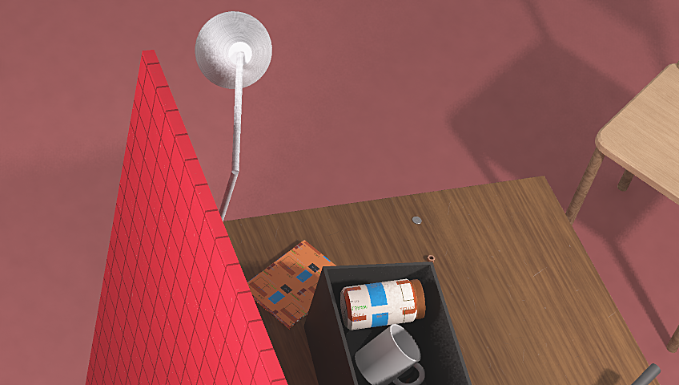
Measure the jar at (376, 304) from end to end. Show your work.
Actual size ≈ 14.0 cm
Endpoints: (341, 309), (423, 298)
Size in the image = √((423 − 341)² + (309 − 298)²) = 83 px
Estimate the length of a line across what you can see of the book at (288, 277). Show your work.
Actual size ≈ 9.8 cm
Endpoints: (272, 264), (312, 297)
Size in the image = √((312 − 272)² + (297 − 264)²) = 52 px
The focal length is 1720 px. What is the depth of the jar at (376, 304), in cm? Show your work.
Depth = focal length × actual size / size in the image = 1720 × 14.0 / 83 = 290.1 cm
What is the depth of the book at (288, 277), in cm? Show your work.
Depth = focal length × actual size / size in the image = 1720 × 9.8 / 52 = 324.2 cm
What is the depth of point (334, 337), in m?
2.880
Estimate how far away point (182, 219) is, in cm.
269.2
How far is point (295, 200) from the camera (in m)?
4.376
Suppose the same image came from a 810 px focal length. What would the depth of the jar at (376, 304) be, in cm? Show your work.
Depth = focal length × actual size / size in the image = 810 × 14.0 / 83 = 136.6 cm
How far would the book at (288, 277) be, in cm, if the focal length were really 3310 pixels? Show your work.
Depth = focal length × actual size / size in the image = 3310 × 9.8 / 52 = 623.8 cm
